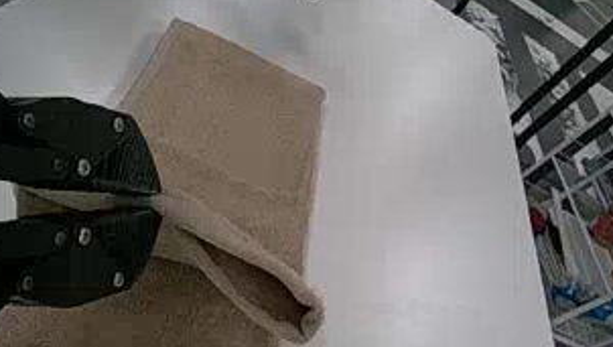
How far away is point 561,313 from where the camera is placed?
1.65 meters

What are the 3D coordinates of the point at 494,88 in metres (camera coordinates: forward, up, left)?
(0.793, 0.152, -0.336)

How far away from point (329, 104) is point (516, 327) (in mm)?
318

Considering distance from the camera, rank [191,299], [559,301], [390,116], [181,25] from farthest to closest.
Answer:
[559,301], [390,116], [181,25], [191,299]

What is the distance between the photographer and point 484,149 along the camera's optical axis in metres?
0.64

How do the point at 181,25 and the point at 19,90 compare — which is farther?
the point at 181,25

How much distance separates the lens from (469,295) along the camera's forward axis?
0.43m

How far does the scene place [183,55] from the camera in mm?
445

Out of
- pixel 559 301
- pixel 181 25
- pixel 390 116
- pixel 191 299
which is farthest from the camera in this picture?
pixel 559 301

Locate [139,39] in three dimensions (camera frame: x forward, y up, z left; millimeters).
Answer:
(445, 133, 166)

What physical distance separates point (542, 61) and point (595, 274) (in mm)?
2890

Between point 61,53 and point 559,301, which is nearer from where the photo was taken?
point 61,53

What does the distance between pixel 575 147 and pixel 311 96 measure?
71.30 inches

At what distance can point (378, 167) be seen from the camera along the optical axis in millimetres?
504

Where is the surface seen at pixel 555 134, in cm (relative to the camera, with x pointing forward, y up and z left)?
(307.6, 26.8, -174.1)

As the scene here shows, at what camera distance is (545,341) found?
433 mm

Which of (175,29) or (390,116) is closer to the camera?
(175,29)

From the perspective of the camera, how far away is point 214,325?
0.956 feet

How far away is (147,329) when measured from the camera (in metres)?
0.27

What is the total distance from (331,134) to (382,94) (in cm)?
14.5

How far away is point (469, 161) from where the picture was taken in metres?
0.60

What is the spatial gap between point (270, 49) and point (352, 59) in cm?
13.5

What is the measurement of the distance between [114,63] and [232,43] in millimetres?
131
